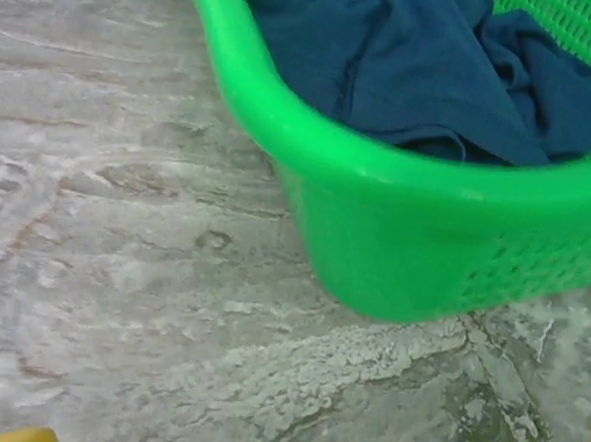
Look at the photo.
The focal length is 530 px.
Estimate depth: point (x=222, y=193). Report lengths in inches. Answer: 9.6
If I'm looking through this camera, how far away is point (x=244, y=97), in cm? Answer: 12.5
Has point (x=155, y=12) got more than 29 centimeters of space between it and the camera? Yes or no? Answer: Yes.
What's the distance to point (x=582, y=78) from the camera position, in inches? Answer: 11.1
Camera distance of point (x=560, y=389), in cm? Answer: 18.1
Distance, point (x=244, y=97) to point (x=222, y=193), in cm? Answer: 12.2
